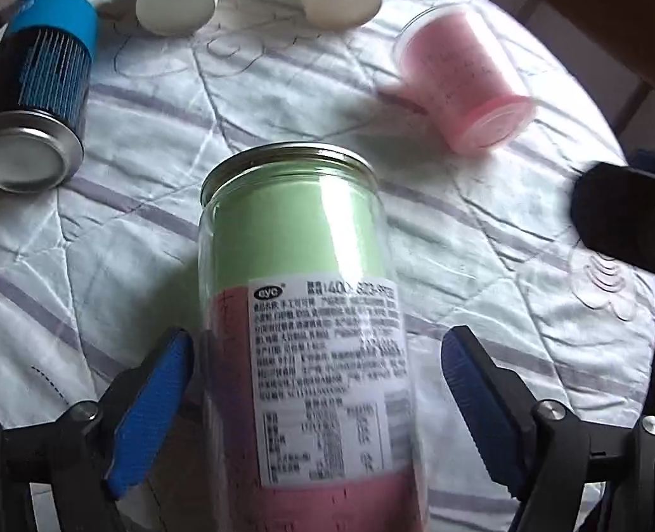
Distance between point (346, 445) and point (484, 52) please
[mm] -> 182
I want to know how far point (348, 205) is from point (491, 186). [mm] -> 119
Estimate the camera's range to point (346, 445). [mm] -> 84
Is the camera closer to point (158, 521) than to point (484, 52)? -> yes
From this vantage point, how far off is point (475, 292)? [mm] -> 170
How far back from the lens is point (348, 205)? [mm] -> 112
Give an estimate of the distance between point (158, 521) and point (475, 292). [mm] -> 167
How far back from the lens is point (491, 186)? [mm] -> 194
